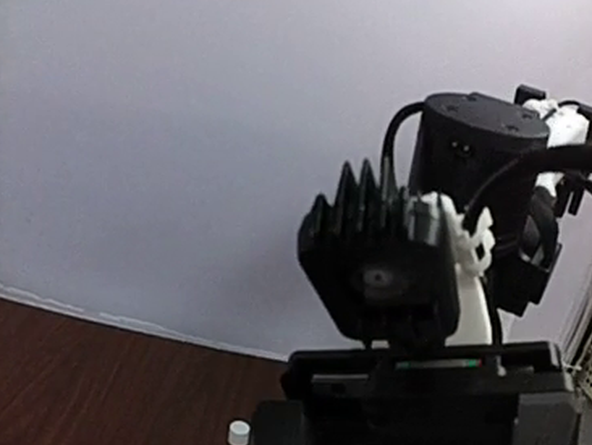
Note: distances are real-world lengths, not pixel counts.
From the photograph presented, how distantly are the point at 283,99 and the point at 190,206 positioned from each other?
20.7 cm

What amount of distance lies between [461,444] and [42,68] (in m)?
0.79

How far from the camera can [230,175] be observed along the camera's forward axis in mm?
773

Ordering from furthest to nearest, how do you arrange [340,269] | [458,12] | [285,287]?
1. [285,287]
2. [458,12]
3. [340,269]

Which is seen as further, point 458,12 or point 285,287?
point 285,287

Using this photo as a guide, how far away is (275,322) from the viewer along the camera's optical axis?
32.89 inches

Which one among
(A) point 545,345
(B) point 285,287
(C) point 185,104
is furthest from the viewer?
(B) point 285,287

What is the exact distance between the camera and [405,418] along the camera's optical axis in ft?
0.56

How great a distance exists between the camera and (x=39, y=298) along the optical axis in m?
0.85

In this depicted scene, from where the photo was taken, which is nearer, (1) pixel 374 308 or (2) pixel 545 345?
(1) pixel 374 308

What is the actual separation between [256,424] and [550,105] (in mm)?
397

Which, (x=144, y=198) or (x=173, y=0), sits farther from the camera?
(x=144, y=198)

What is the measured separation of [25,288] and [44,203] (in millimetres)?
163

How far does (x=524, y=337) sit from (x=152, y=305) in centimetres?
60.3

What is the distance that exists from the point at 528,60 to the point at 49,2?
0.69 meters

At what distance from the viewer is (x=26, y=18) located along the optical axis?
722 millimetres

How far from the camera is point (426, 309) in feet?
0.46

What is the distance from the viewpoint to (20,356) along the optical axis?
66.7cm

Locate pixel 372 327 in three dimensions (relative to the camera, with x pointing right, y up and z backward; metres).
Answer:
(0.022, -0.030, -0.152)

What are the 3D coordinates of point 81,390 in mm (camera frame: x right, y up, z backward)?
(-276, -207, -636)

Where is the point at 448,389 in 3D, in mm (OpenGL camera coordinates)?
(49, -54, -166)

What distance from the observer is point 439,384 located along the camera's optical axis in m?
0.17

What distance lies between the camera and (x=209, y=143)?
76.2 cm
